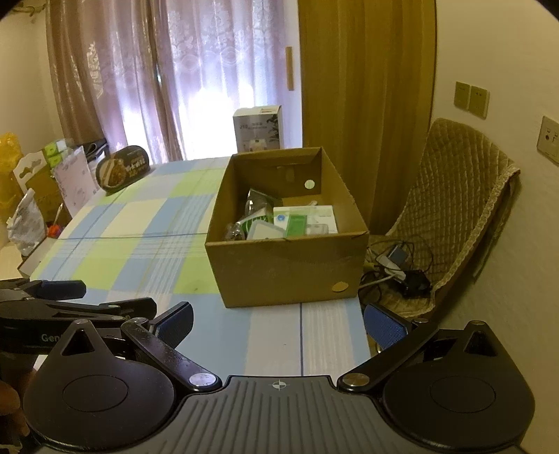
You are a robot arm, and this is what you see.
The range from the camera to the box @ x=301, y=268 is 35.0 centimeters.
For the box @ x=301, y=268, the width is 21.9 centimeters.
